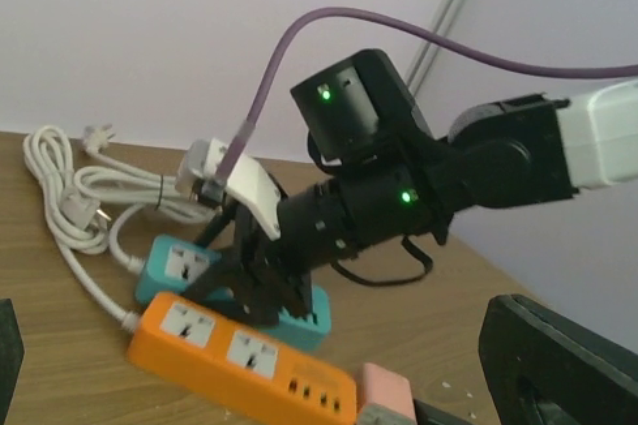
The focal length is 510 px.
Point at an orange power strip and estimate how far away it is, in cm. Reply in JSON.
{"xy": [185, 343], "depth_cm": 34.3}
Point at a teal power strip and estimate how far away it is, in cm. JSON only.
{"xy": [176, 260], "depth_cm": 41.4}
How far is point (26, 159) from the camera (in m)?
0.510
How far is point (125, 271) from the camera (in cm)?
43.2
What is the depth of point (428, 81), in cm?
95.9
